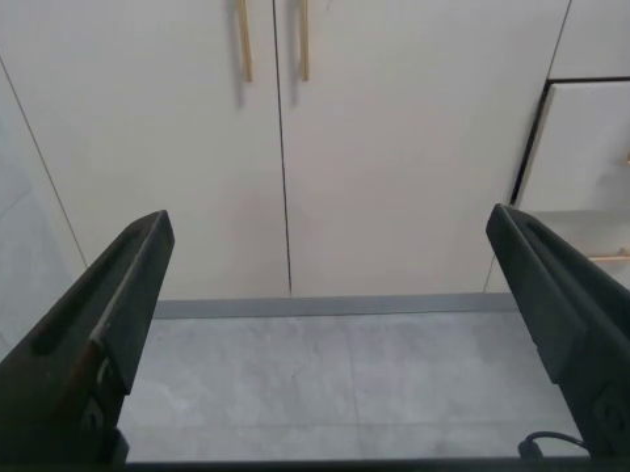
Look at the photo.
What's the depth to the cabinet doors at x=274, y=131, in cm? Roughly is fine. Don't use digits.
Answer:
Sixty-nine centimetres
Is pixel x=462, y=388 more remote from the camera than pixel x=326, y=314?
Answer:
No
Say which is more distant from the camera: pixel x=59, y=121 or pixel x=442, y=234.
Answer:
Pixel x=442, y=234
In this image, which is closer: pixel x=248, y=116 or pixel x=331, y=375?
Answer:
Pixel x=248, y=116
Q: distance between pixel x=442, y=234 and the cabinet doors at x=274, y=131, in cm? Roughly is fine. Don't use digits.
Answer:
Thirty-eight centimetres
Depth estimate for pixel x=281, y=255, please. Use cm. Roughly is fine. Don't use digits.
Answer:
Eighty-five centimetres
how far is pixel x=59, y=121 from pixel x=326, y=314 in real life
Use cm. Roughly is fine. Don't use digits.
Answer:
Sixty-seven centimetres
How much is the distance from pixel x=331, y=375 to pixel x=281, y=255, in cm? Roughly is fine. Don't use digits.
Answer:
Twenty-eight centimetres
